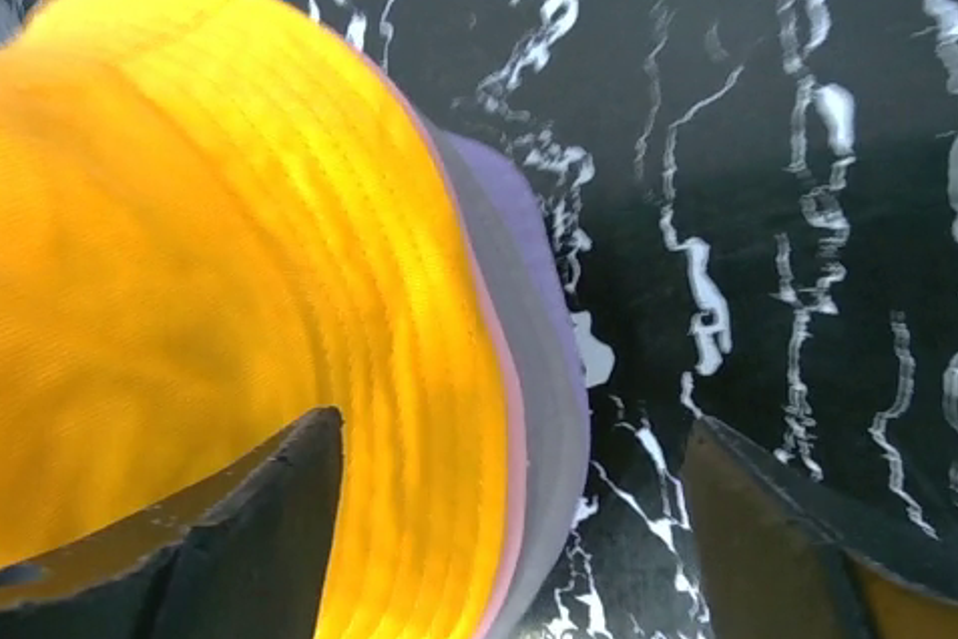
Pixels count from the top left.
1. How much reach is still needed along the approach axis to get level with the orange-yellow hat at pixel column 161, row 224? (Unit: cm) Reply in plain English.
The forward distance from the fingertips along the gripper's axis to the orange-yellow hat at pixel column 161, row 224 is 2.7 cm.
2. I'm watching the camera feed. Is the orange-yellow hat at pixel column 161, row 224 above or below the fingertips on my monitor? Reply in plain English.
In the camera image, the orange-yellow hat at pixel column 161, row 224 is above the fingertips.
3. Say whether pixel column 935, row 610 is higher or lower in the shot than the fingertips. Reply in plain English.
In the shot, pixel column 935, row 610 appears lower than the fingertips.
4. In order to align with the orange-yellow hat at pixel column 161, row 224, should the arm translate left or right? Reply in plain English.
The side of the gripper that the orange-yellow hat at pixel column 161, row 224 is on is the left.
